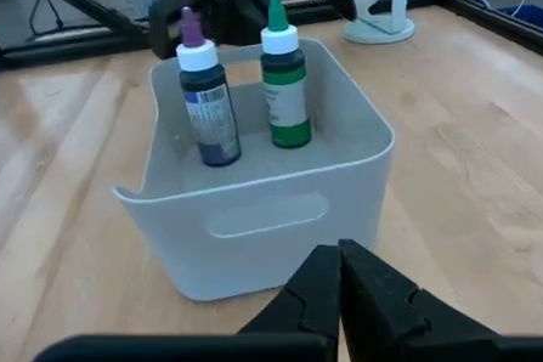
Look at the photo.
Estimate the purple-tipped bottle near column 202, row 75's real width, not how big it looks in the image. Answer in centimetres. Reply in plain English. Something like 3.1 centimeters.
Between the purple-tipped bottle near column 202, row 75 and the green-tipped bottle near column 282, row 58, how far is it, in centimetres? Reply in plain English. It's about 6.0 centimeters.
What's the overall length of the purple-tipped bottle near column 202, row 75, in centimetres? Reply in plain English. I make the purple-tipped bottle near column 202, row 75 about 12.1 centimeters.
